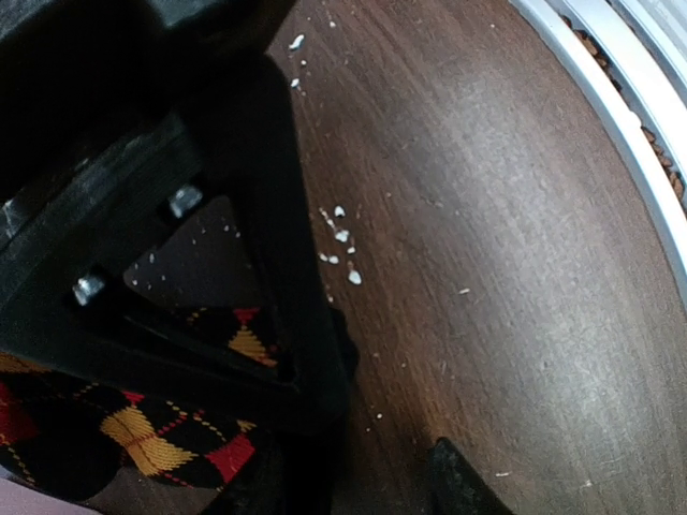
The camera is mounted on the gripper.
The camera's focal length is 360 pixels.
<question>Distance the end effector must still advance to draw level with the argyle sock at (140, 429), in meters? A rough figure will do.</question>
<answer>Approximately 0.02 m.</answer>
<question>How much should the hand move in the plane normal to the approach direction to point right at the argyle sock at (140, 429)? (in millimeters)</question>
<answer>It's 90 mm left and 26 mm down.</answer>
